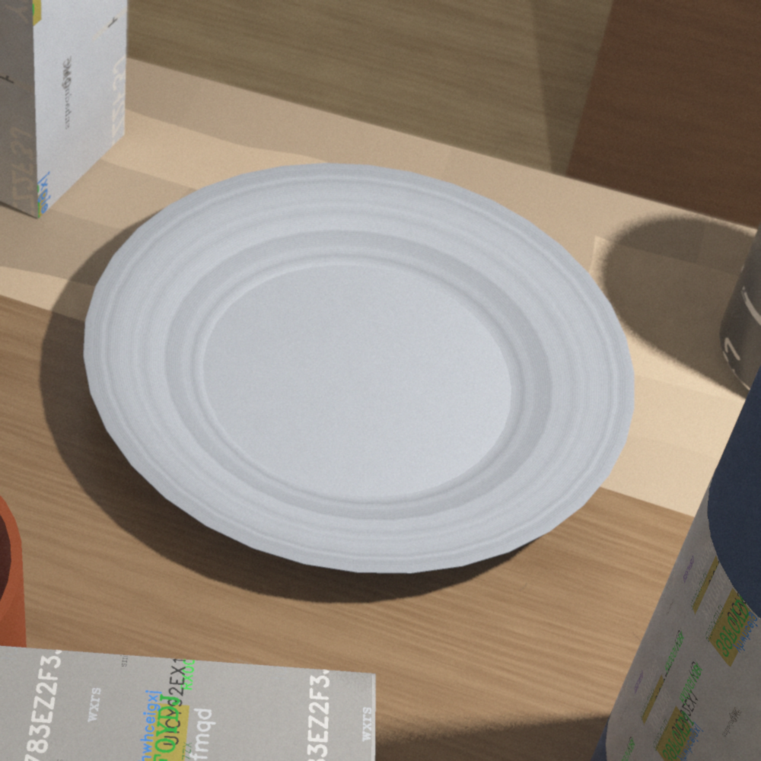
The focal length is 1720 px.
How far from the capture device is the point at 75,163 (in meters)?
0.707

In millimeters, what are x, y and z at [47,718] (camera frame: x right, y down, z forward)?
(-65, 66, 336)

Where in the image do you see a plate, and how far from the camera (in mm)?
[359, 367], 659 mm

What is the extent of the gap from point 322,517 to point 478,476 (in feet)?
0.207

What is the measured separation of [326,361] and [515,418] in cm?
7.6

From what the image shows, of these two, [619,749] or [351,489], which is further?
[351,489]

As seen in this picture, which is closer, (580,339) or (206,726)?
(206,726)

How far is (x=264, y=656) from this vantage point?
0.572 meters

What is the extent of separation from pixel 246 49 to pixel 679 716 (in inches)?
66.89

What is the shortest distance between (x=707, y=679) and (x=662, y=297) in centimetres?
29.5

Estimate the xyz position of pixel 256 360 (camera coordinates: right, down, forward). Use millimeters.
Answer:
(-47, -8, 655)

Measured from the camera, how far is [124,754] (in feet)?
1.091

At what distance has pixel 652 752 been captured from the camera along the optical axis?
1.575 ft

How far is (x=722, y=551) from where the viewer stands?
0.423 metres

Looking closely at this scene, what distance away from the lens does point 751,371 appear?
674mm

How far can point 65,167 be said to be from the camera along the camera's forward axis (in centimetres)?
70.0

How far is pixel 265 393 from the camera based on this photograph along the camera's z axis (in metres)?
0.644

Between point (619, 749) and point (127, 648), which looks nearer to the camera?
point (619, 749)
